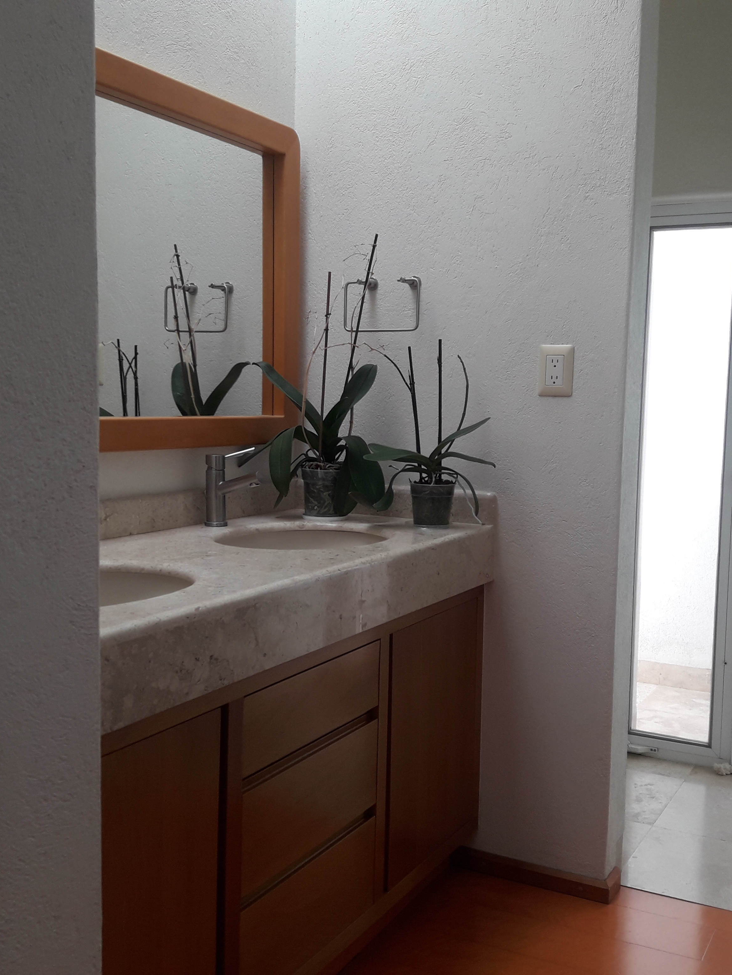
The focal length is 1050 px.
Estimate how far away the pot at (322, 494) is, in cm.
264.1
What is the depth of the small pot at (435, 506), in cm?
253.2
